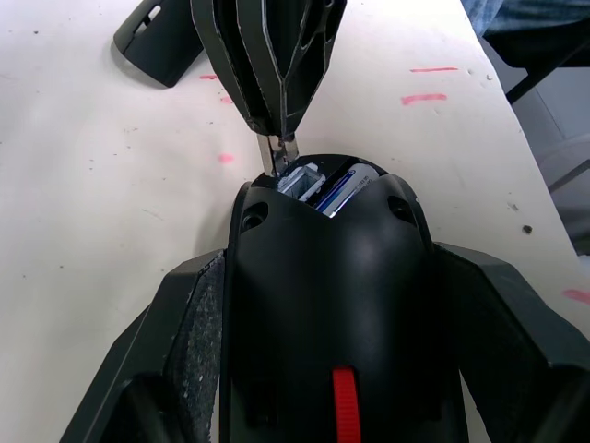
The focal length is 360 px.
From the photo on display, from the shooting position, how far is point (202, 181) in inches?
5.60

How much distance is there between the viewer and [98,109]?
16.7 cm

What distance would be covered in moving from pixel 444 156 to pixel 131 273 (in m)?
0.126

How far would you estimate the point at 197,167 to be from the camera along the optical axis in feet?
0.479

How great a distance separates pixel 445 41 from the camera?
0.188 metres

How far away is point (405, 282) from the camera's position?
0.314ft

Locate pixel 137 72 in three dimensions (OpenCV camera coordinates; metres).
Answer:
(-0.080, -0.073, 0.180)

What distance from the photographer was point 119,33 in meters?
0.184

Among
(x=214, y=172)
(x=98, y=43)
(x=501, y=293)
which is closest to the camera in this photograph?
(x=501, y=293)

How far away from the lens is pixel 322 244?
0.328 feet

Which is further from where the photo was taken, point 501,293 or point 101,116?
point 101,116

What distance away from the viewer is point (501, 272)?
2.73 inches

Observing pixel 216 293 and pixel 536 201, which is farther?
pixel 536 201

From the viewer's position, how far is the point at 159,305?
65mm

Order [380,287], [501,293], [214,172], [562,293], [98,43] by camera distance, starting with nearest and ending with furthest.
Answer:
1. [501,293]
2. [380,287]
3. [562,293]
4. [214,172]
5. [98,43]

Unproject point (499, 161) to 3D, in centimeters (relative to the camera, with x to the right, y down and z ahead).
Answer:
(8.1, -2.3, 14.5)

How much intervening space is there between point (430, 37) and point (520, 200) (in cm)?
10.5

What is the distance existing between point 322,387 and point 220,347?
0.082 feet

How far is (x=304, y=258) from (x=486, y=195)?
8.2 centimetres

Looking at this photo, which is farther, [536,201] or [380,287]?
[536,201]

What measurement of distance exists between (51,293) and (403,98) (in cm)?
16.0

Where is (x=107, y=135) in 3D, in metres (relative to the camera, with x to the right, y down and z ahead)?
(-0.083, -0.036, 0.157)
